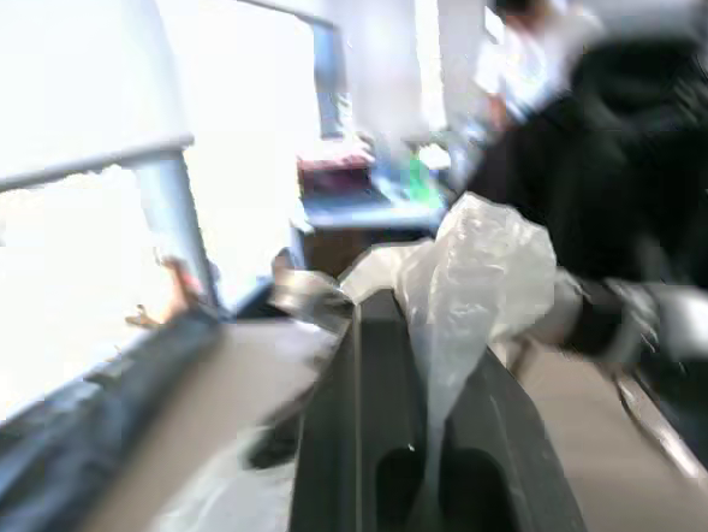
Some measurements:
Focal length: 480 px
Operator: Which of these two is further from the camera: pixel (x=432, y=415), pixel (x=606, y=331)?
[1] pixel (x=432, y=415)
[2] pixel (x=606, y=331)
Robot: [2] pixel (x=606, y=331)
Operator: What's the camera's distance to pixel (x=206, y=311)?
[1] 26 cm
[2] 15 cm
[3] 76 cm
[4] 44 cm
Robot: [3] 76 cm
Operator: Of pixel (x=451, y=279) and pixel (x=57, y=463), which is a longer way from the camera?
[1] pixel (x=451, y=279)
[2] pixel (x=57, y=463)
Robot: [2] pixel (x=57, y=463)
